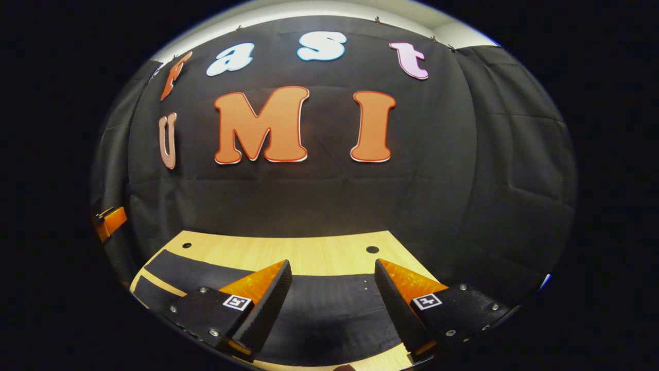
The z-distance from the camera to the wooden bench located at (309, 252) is 59.3 cm.
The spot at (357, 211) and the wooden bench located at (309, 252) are 26.7 cm apart.
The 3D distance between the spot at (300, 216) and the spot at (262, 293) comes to 55.3 cm.
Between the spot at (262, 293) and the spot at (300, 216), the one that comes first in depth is the spot at (262, 293).
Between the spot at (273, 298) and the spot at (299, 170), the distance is 50.5 cm.
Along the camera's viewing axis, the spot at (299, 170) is 56.0 cm out.
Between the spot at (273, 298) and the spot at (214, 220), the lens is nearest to the spot at (273, 298).
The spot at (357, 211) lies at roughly 65.1 cm from the camera.
